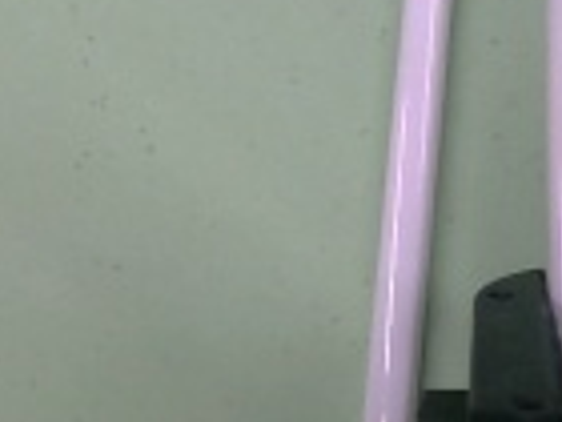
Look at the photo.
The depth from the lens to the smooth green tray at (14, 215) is 13.6 cm.
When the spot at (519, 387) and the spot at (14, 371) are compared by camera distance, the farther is the spot at (14, 371).
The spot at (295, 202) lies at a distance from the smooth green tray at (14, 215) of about 4.1 cm.
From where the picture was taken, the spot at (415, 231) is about 11.7 cm away.
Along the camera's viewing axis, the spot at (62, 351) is 13.4 cm out.
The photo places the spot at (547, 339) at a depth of 8.1 cm.
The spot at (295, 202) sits 12.3 cm from the camera.
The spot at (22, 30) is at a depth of 13.5 cm.
